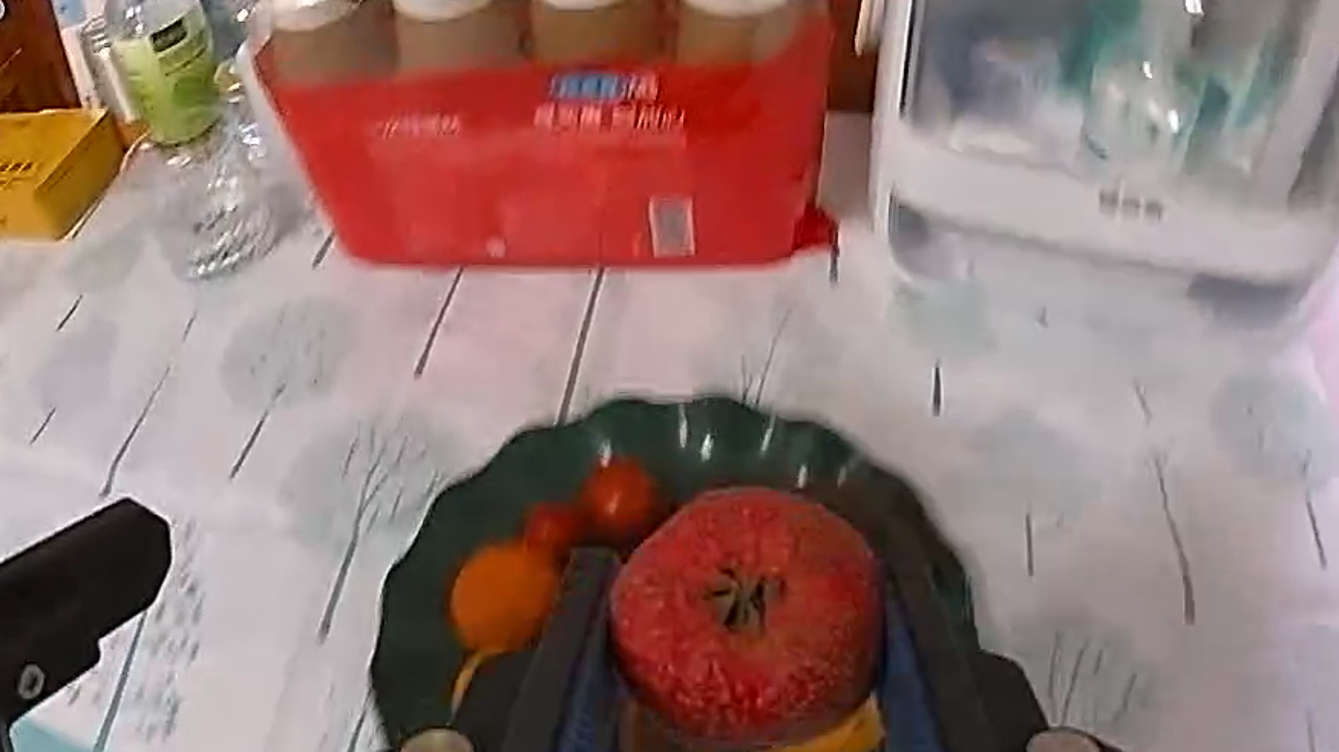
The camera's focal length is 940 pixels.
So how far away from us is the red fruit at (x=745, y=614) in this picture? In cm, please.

10.2 centimeters.

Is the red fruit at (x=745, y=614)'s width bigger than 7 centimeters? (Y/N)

N.

